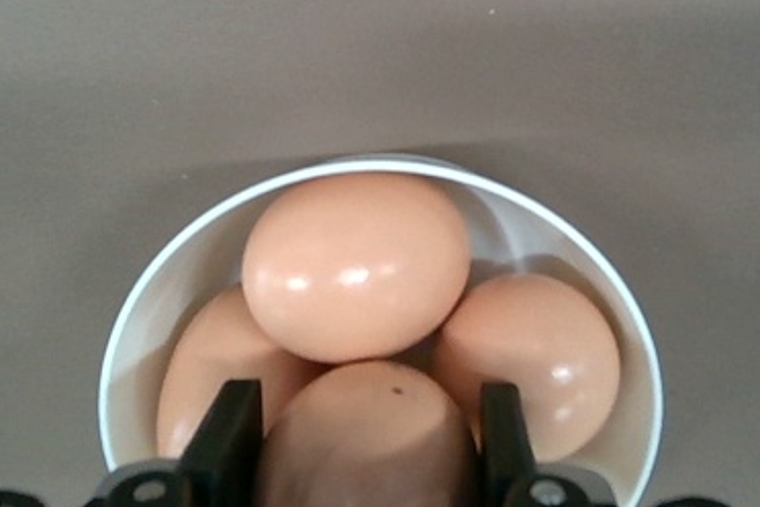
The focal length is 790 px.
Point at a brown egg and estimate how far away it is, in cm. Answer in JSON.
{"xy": [528, 330], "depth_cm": 16.9}
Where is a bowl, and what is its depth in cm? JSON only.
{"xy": [517, 236], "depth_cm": 19.6}
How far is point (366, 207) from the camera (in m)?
0.159
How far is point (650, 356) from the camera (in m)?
0.175
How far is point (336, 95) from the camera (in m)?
0.196
